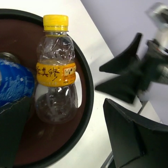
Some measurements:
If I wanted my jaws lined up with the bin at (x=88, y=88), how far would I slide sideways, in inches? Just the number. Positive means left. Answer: -1.2
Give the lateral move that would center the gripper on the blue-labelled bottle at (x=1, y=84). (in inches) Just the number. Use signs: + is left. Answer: 2.8
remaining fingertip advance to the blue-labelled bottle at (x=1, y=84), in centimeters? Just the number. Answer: 1.3
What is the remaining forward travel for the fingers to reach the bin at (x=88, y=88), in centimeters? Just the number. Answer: 5.2
